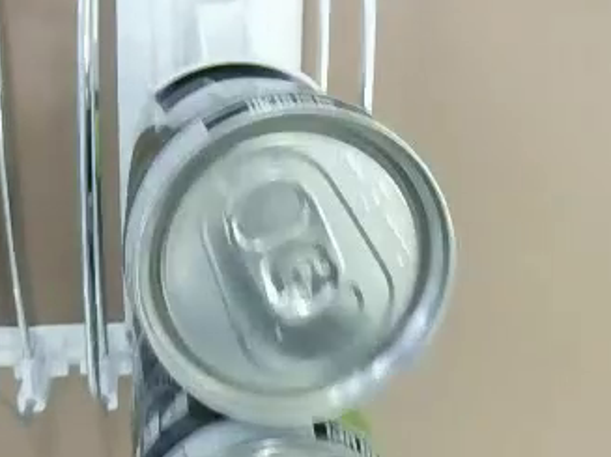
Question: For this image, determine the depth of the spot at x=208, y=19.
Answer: It's roughly 222 mm from the lens.

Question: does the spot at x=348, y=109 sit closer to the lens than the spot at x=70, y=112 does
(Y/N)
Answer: Y.

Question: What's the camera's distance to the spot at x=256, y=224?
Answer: 108 mm or so.

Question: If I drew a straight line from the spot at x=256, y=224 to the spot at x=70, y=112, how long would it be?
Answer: It's about 148 mm.

